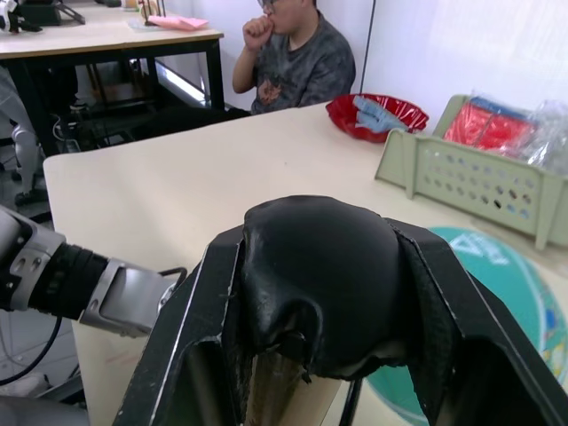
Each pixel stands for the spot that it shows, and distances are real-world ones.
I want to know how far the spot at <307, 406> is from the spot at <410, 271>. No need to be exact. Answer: 0.05 m
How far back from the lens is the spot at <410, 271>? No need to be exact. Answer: 0.07 m
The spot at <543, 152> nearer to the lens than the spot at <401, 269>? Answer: no
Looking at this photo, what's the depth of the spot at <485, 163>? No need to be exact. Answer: 0.49 m
